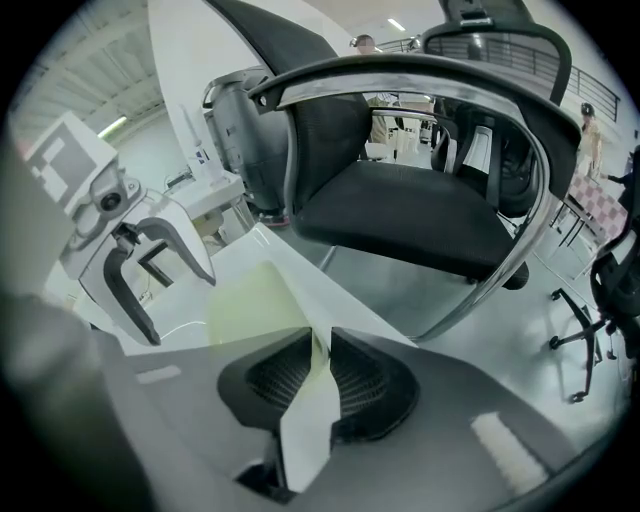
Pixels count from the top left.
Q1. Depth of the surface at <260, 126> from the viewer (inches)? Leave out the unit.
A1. 25.8

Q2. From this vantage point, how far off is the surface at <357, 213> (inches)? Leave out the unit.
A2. 10.3

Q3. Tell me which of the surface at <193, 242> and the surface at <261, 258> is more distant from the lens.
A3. surface at <261, 258>

